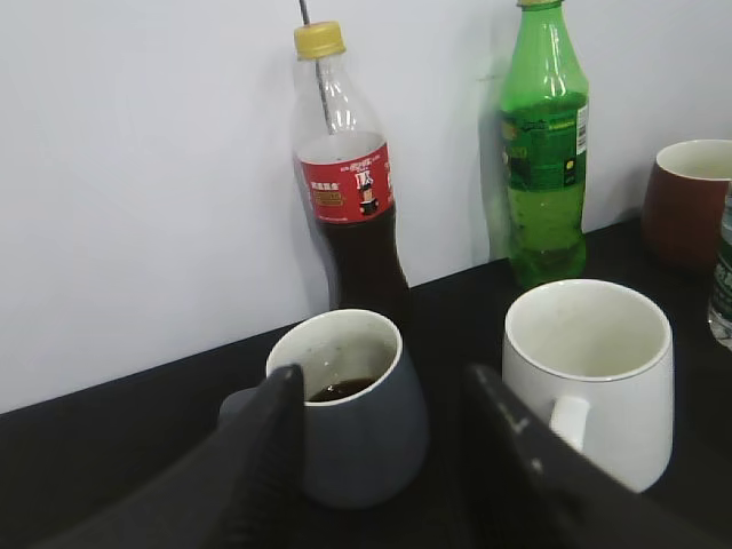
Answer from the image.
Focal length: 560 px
Of pixel (233, 296) and the gray cup located at (349, 418), which one is farther from the camera?

Given the gray cup located at (349, 418) and pixel (233, 296), the farther one from the lens is pixel (233, 296).

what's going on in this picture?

a gripper is facing some cups and drink bottles on a black surface in front of a plain white wall.

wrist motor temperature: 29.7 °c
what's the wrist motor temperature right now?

the wrist motor is at 29.7 °c.

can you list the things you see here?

there's a bottle of dark soda, a green bottle, part of another bottle, a dark gray cup, a white mug, a reddish-brown cup and two blurry gripper fingers.

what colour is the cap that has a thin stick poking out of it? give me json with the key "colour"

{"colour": "yellow"}

Taking depth into account, what's the distance between the gray cup located at (349, 418) and pixel (671, 26)?

A straight line from the gray cup located at (349, 418) to pixel (671, 26) would be 40.3 cm long.

